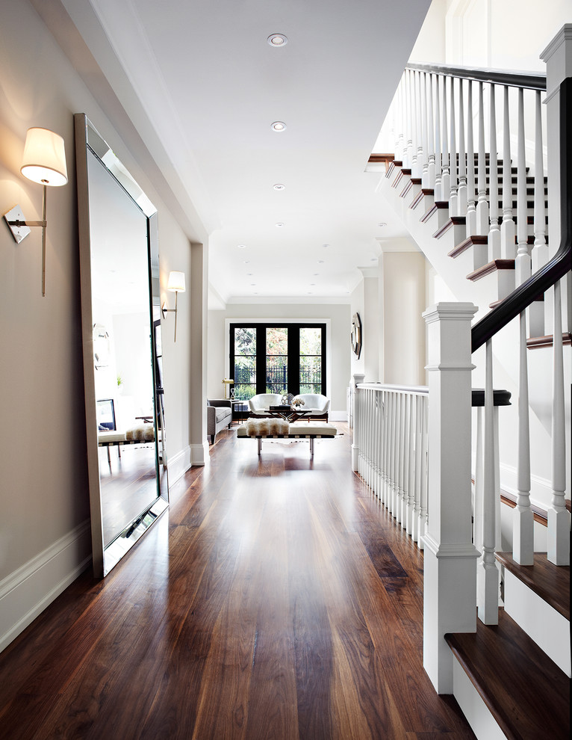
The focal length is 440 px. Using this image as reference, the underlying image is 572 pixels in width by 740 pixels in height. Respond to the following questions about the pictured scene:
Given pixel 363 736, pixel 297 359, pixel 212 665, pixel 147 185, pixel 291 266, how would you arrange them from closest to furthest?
pixel 363 736, pixel 212 665, pixel 147 185, pixel 291 266, pixel 297 359

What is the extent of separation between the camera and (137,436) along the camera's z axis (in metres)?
2.88

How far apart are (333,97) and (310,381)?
840cm

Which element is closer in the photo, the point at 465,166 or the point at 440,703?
the point at 440,703

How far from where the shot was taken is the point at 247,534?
110 inches

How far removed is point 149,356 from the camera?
10.5ft

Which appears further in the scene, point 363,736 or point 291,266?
point 291,266

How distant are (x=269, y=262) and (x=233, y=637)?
6.79 metres

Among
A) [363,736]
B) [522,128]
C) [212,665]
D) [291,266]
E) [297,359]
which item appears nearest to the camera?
[363,736]

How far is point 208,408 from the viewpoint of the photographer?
6.98 m

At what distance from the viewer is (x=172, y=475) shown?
13.9ft

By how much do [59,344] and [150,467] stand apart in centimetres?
128

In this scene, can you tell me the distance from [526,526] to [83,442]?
2.06 meters

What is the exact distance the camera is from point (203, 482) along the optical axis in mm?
4266

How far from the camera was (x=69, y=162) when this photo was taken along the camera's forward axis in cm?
219

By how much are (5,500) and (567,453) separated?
2196 mm

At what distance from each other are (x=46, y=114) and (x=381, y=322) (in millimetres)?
5366

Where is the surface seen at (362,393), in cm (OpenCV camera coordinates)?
(79, 24, 457)

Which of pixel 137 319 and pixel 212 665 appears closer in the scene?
pixel 212 665

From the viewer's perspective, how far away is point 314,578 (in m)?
2.17

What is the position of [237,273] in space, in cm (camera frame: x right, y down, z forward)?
(-95, -188, 862)

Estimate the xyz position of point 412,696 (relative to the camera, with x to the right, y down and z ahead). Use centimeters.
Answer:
(39, 99, 135)

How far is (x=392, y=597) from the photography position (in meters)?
1.98
